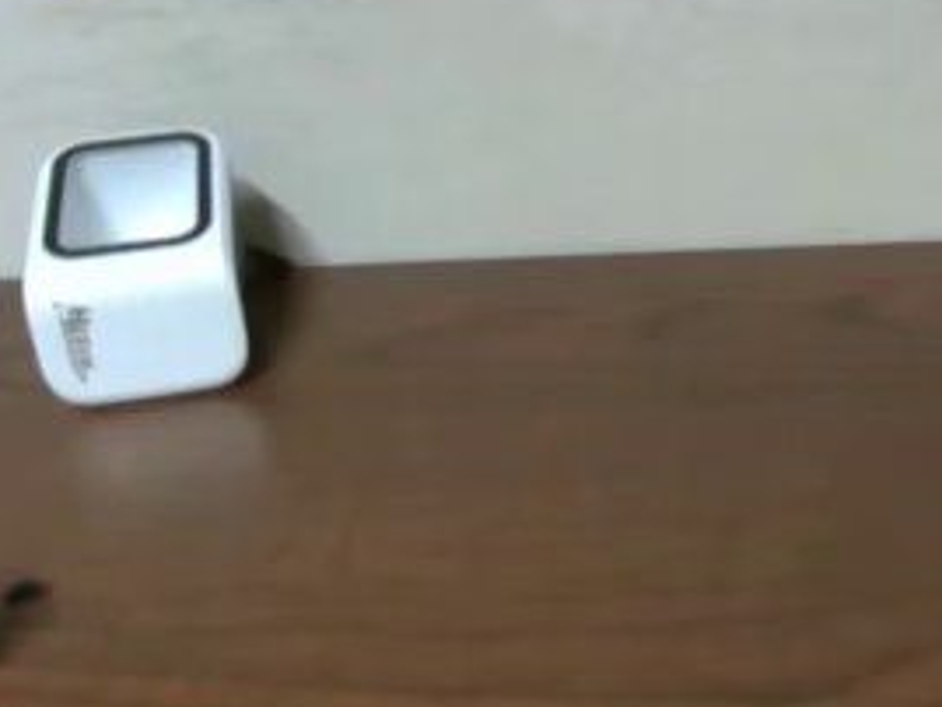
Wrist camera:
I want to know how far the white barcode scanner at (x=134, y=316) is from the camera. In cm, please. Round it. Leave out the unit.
48

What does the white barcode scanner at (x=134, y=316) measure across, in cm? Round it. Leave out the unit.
9

